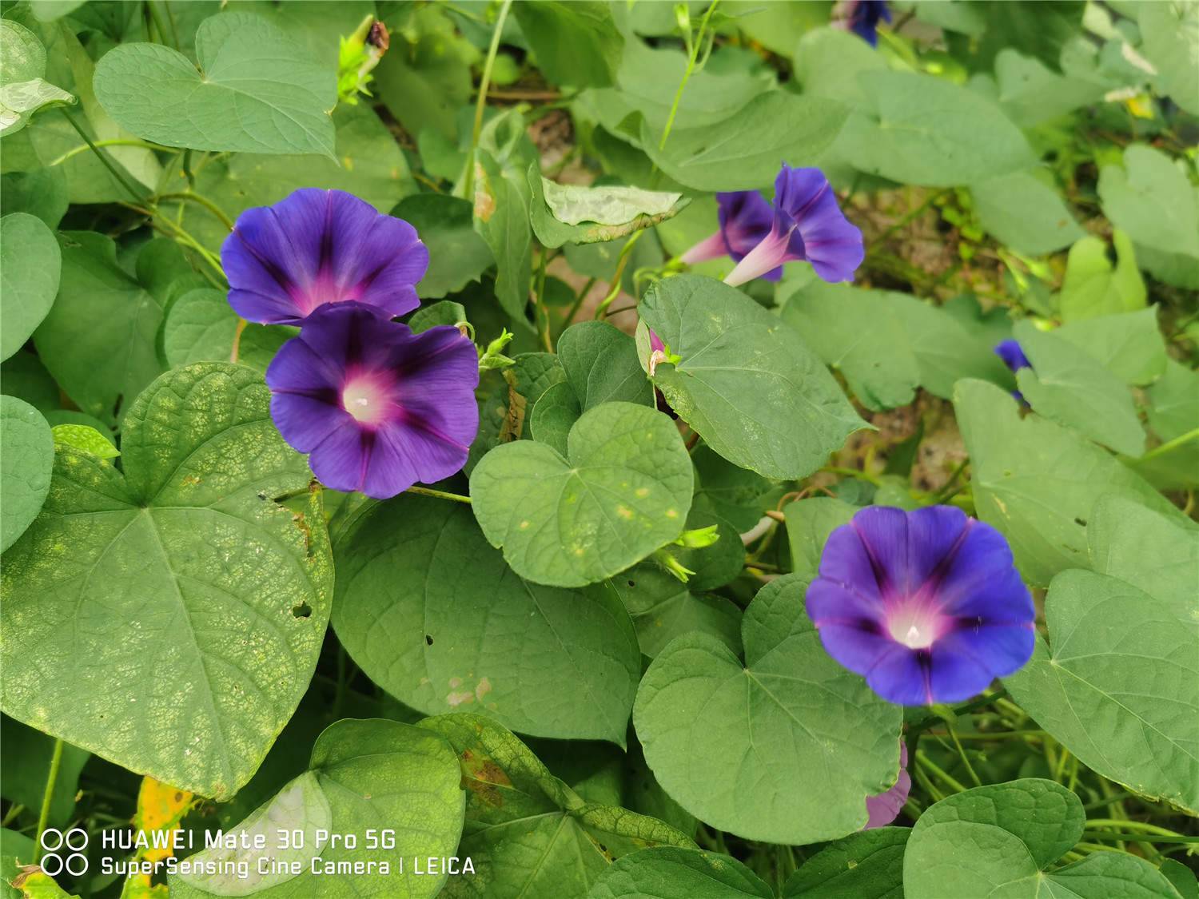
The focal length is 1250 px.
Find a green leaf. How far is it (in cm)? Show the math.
Position in the image: (477, 628)
Edges: (336, 554), (628, 707)
Span in pixels = sqrt((628 - 336)^2 + (707 - 554)^2) = 330 px
True span: about 9.2 cm
Depth = focal length * true span / span in pixels = 1250 * 9.2 / 330 = 34.8 cm
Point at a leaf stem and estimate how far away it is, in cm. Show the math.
Position in the image: (47, 798)
Edges: (35, 862), (60, 740)
Span in pixels = sqrt((60 - 35)^2 + (862 - 740)^2) = 125 px
True span: about 3.6 cm
Depth = focal length * true span / span in pixels = 1250 * 3.6 / 125 = 36.0 cm
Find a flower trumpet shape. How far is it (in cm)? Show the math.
Position in the image: (922, 604)
Edges: (822, 566), (1033, 645)
Span in pixels = sqrt((1033 - 822)^2 + (645 - 566)^2) = 225 px
True span: about 5.5 cm
Depth = focal length * true span / span in pixels = 1250 * 5.5 / 225 = 30.6 cm
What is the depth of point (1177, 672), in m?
0.34
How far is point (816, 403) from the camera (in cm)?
36.6
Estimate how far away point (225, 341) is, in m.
0.38
